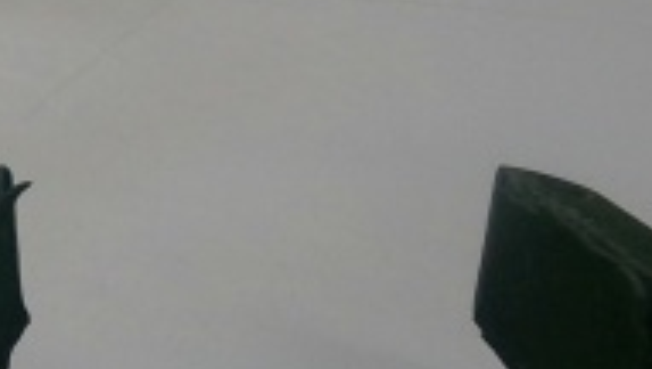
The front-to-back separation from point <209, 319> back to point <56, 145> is 5.8 centimetres.
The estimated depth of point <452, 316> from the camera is 18.5 centimetres.
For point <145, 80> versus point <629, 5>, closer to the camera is point <145, 80>.
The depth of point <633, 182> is 23.1 centimetres.
